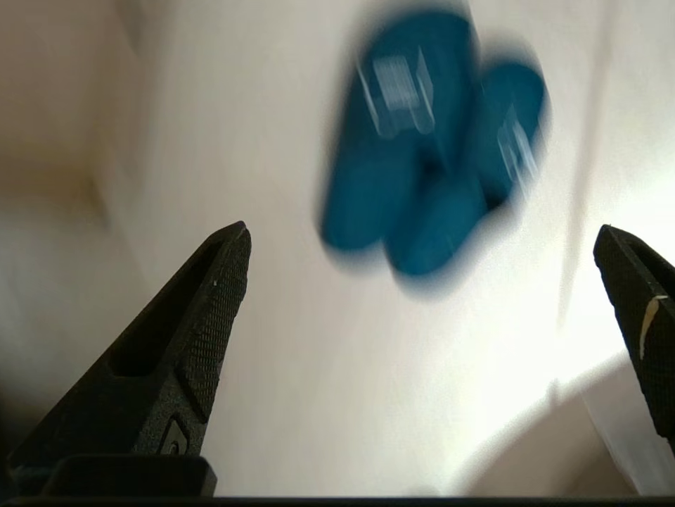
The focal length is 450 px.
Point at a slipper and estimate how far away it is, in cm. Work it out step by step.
Position in the image: (411, 85)
Edge pixels: (343, 119), (458, 144)
Span in pixels = √((458 − 343)² + (144 − 119)²) = 118 px
True span ≈ 11.7 cm
Distance from the camera = focal length × true span / span in pixels = 450 × 11.7 / 118 = 44.6 cm
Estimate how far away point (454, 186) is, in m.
0.48
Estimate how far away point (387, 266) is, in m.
0.52
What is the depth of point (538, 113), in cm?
47.3
